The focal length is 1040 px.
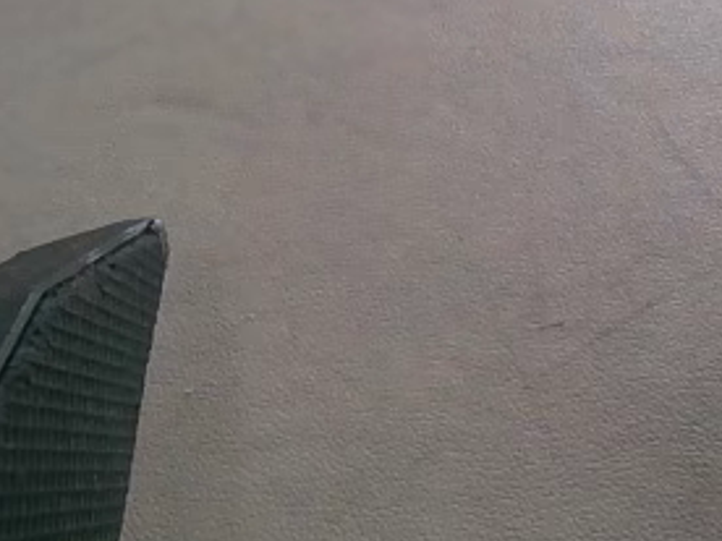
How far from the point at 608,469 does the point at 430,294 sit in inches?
1.01

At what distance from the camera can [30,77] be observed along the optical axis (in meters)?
0.133

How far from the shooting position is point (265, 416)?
10.2 cm

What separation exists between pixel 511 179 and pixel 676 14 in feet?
0.113

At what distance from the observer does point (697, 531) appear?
9.1cm

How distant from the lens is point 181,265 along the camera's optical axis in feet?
0.371

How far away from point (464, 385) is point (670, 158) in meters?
0.037

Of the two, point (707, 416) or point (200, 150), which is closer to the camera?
point (707, 416)

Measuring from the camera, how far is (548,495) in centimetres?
9.4

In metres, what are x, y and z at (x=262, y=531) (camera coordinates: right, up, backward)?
(-0.009, -0.023, -0.095)

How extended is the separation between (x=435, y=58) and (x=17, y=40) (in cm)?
5.6

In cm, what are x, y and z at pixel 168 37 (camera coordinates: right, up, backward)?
(-2.5, 3.1, -13.5)

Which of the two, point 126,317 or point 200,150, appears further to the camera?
point 200,150

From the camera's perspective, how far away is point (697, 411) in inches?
3.83

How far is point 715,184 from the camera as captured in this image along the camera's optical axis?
11.2cm

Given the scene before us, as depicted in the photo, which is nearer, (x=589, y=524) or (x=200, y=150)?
(x=589, y=524)

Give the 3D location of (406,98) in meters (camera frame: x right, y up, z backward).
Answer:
(0.006, 0.021, -0.124)

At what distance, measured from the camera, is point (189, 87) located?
5.08 inches

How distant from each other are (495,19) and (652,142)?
28 mm

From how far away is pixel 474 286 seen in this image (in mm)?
108

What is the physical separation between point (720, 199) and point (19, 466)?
0.250 ft
